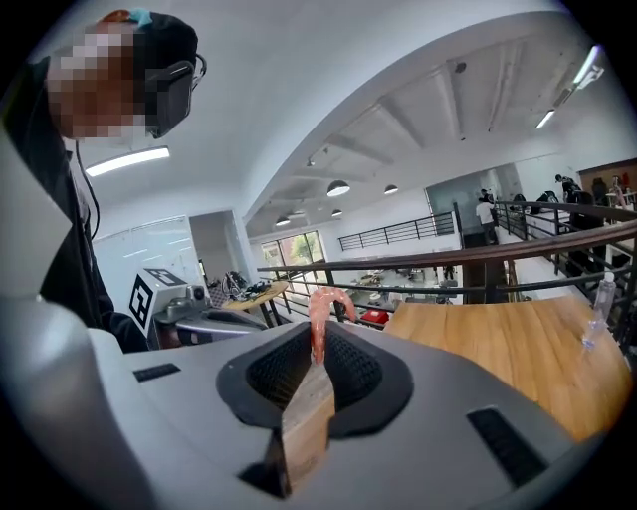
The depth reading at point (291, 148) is 4.2 feet.
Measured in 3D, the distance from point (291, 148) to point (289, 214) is 14.4 feet.
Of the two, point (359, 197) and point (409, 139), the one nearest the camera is point (409, 139).
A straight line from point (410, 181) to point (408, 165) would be 2.0 feet long.
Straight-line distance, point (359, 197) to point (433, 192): 10.2 feet.
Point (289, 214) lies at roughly 18.3 feet from the camera.
